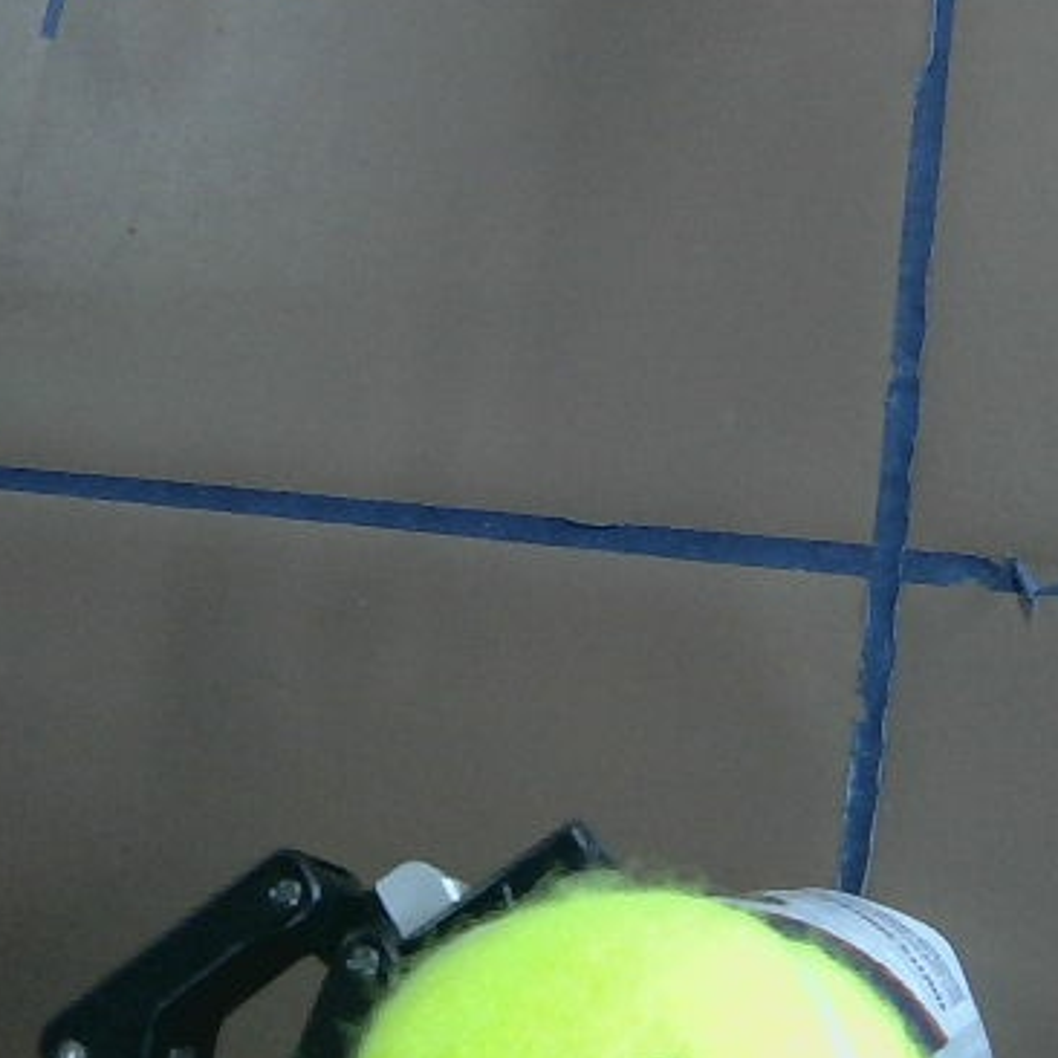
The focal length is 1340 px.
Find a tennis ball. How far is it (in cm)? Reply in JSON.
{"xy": [608, 1021], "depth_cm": 11.6}
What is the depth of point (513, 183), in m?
0.490
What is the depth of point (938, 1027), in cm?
31.5
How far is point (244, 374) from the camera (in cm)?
51.9
